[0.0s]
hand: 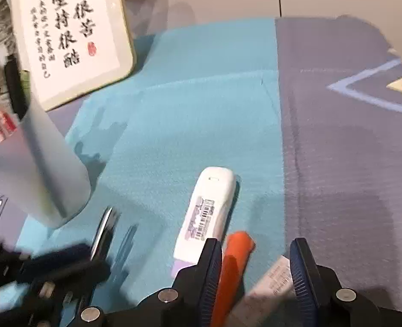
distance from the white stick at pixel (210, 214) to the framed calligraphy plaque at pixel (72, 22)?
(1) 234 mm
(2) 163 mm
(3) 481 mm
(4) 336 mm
(4)
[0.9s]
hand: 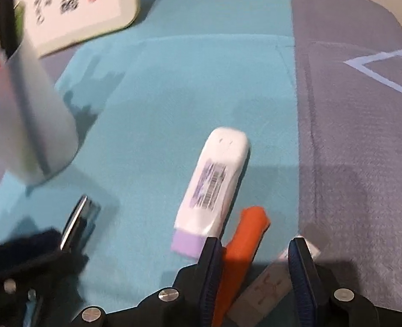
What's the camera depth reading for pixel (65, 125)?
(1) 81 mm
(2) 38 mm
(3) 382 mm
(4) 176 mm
(4)
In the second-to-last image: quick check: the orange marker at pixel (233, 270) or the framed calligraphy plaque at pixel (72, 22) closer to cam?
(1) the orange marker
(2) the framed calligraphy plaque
(1)
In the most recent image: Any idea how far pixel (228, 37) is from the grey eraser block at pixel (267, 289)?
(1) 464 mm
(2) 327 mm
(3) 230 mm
(3)
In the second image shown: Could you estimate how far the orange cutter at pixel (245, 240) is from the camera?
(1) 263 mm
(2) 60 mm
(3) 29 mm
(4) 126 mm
(4)
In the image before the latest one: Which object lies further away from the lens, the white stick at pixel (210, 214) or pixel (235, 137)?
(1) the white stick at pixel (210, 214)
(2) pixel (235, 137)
(2)
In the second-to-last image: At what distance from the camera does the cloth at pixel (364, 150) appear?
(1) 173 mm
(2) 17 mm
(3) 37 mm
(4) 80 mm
(1)
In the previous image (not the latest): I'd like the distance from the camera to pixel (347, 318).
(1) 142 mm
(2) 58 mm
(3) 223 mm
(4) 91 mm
(2)
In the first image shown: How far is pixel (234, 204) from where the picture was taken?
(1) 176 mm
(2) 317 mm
(1)
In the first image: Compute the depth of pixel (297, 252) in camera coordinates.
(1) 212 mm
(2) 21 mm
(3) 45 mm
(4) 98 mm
(4)
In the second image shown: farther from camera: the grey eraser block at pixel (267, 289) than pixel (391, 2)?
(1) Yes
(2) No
(2)
